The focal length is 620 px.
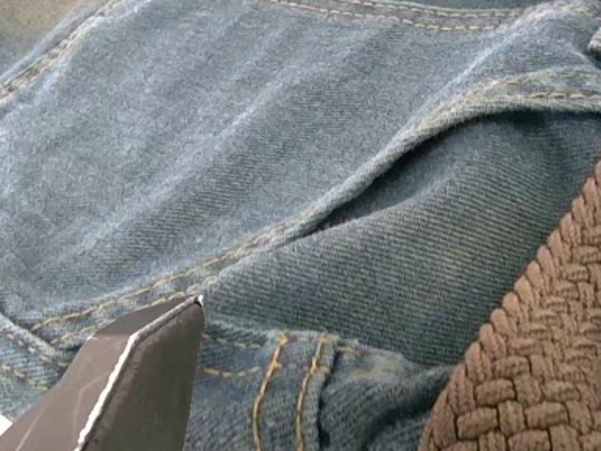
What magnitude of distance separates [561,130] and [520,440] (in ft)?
0.239

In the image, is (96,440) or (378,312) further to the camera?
(378,312)

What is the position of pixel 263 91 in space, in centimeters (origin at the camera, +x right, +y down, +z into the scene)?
(-1.1, -4.0, 18.6)

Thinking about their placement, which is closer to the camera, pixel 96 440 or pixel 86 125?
pixel 96 440

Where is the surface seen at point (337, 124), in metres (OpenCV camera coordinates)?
(0.010, -0.027, 0.165)

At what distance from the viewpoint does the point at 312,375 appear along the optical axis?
4.08 inches

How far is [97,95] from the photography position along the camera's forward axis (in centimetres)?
21.6

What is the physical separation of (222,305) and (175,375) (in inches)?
1.15

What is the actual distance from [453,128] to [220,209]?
61 mm

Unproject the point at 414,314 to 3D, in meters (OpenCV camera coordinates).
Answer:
(0.021, 0.016, 0.109)

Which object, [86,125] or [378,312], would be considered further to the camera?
[86,125]

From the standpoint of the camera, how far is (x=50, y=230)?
0.576ft

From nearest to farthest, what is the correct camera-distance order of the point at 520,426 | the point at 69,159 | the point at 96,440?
the point at 96,440 < the point at 520,426 < the point at 69,159

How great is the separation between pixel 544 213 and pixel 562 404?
4.1cm

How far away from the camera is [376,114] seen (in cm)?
16.2

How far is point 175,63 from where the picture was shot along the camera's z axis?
0.213 m

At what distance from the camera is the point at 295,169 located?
15.8 centimetres

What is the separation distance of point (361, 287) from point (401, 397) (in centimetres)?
2.6

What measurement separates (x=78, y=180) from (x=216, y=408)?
10.2 centimetres

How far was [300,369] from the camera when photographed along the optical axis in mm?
106

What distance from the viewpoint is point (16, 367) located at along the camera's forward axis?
0.478 feet

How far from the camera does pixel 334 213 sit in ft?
0.467

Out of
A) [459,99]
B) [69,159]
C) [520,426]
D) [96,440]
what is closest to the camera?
[96,440]
